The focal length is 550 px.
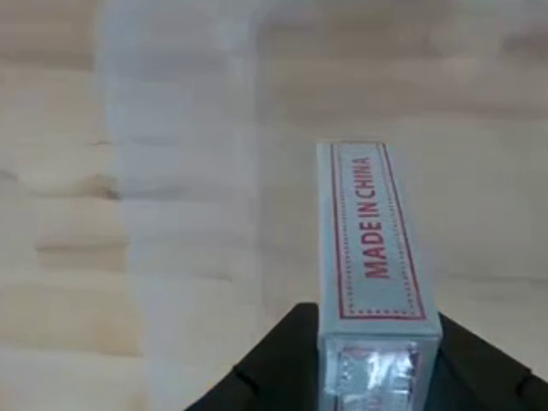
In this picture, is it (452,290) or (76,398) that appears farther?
(76,398)

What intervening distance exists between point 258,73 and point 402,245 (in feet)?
0.36

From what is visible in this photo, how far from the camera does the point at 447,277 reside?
0.20 m

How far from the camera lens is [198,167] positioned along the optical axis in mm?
208

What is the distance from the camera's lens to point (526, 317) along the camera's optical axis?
205mm

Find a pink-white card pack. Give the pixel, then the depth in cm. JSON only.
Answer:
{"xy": [365, 266], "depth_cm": 9.2}

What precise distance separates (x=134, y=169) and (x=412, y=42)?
0.11 meters

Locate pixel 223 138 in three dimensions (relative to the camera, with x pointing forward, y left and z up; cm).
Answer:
(20.1, 1.8, 2.4)

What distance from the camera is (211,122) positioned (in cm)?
20.0

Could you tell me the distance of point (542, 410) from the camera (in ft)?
0.20

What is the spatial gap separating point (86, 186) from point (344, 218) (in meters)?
0.14

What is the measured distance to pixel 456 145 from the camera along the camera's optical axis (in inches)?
7.30

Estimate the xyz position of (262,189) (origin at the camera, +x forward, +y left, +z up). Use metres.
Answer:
(0.206, 0.004, 0.006)

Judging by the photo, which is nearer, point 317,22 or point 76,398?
point 317,22

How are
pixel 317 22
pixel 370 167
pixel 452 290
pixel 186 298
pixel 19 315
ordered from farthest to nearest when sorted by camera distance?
pixel 19 315
pixel 186 298
pixel 452 290
pixel 317 22
pixel 370 167

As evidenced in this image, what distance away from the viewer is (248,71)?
190mm

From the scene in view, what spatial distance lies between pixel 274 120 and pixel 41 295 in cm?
13.3

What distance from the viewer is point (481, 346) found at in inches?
3.23
